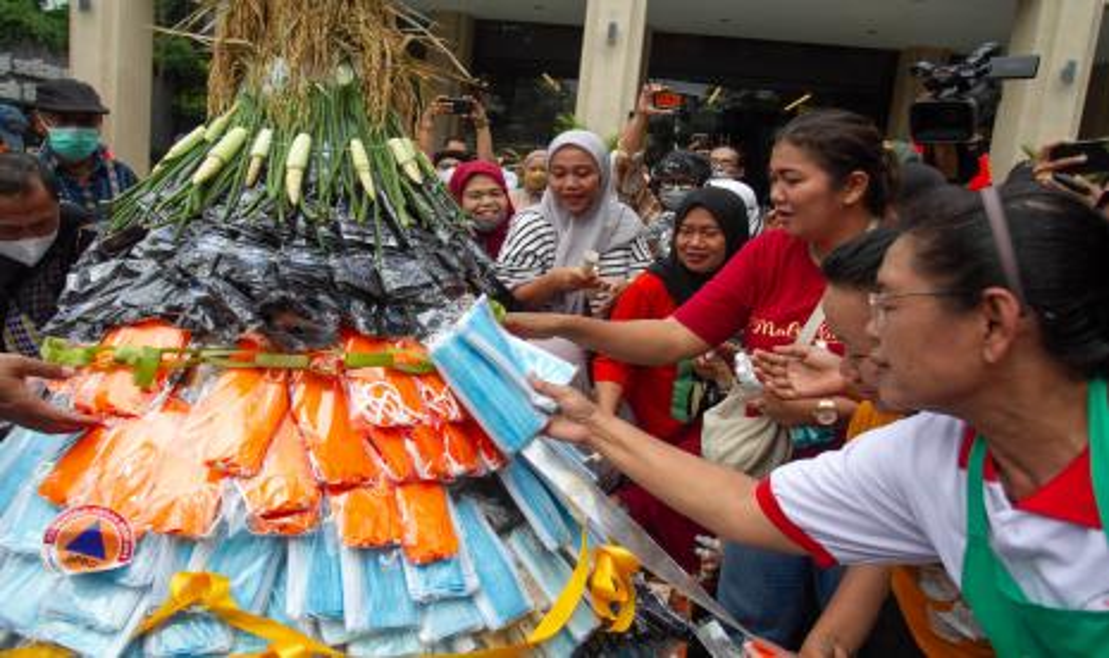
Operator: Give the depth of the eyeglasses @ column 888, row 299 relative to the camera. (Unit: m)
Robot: Its depth is about 1.626 m.
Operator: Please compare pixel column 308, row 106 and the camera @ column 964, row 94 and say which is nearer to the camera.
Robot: Pixel column 308, row 106 is nearer.
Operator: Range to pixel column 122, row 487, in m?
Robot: Pixel column 122, row 487 sits about 1.721 m away.
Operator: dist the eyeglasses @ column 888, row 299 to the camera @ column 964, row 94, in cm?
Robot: Roughly 137.4 cm.
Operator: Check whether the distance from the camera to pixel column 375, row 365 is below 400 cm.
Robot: Yep.
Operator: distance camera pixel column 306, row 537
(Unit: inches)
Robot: Roughly 68.1 in.
